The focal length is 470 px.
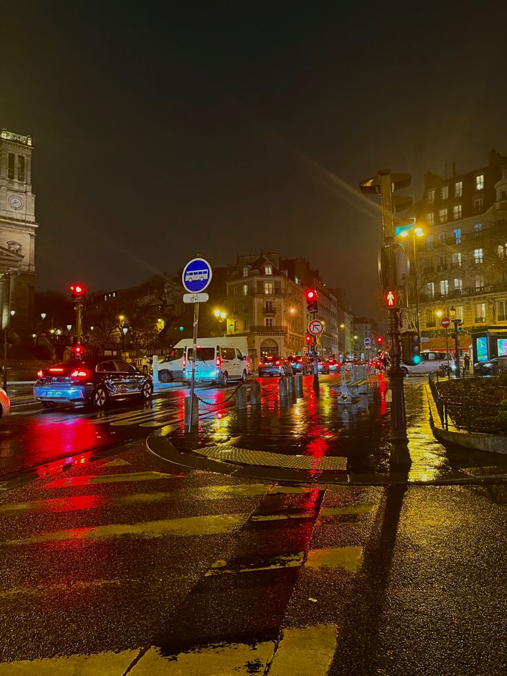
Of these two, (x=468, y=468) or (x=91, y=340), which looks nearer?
(x=468, y=468)

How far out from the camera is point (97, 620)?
9.16ft

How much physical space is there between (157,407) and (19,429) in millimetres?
5475

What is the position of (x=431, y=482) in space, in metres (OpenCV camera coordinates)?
(2.29, 1.86, 6.05)

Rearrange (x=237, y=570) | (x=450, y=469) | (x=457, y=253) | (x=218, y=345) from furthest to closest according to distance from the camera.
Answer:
(x=457, y=253), (x=218, y=345), (x=450, y=469), (x=237, y=570)

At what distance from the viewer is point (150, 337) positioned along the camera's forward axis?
197ft

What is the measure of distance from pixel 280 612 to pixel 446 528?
2.20 meters

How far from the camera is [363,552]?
3.76 metres

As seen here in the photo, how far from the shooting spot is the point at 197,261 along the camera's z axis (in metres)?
9.82

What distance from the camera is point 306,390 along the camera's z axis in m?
24.1

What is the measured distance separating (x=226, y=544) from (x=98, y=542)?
3.67 ft

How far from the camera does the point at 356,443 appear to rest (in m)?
8.91

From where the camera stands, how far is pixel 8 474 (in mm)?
6754

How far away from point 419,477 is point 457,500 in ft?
3.40

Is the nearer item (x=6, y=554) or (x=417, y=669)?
(x=417, y=669)

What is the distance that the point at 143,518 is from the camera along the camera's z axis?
15.4ft

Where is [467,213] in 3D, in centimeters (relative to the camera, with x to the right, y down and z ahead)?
(2720, -1585, 5994)

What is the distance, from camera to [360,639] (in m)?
2.55

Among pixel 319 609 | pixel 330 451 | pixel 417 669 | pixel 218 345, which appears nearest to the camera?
pixel 417 669

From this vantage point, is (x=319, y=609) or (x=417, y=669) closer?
(x=417, y=669)

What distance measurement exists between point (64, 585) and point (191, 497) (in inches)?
89.9

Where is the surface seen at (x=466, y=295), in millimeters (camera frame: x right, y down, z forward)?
(26231, -5255, 58000)

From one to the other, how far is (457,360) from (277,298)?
48.7 meters
